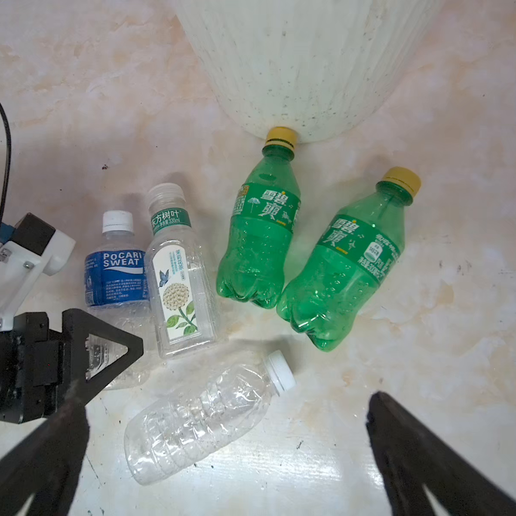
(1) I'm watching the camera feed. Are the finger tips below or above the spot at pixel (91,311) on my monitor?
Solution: below
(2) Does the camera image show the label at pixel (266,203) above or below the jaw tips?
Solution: above
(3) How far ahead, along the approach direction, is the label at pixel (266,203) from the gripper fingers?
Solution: 0.179 m
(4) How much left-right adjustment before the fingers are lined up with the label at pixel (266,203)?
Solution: 0.037 m right
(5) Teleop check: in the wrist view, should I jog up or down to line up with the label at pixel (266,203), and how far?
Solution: 0.005 m up
